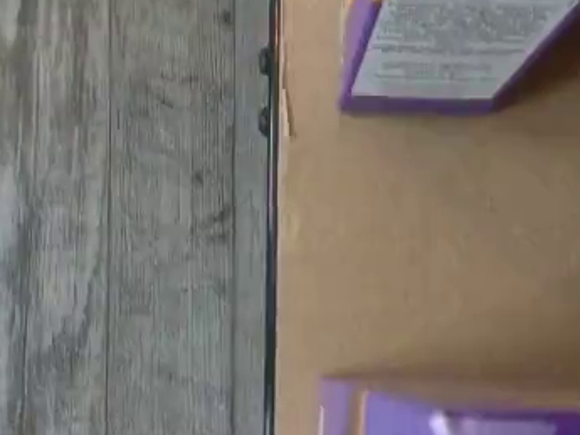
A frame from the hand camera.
| Euclidean the surface at (116, 289)–the surface at (15, 197) (meters) | 0.051 |
| the surface at (17, 135) to the surface at (74, 220) dist (meters) | 0.039 |
| the surface at (323, 113) / the surface at (121, 341) distance (meters) | 0.123 |
| the surface at (74, 220) camera depth (meters) | 0.385 |
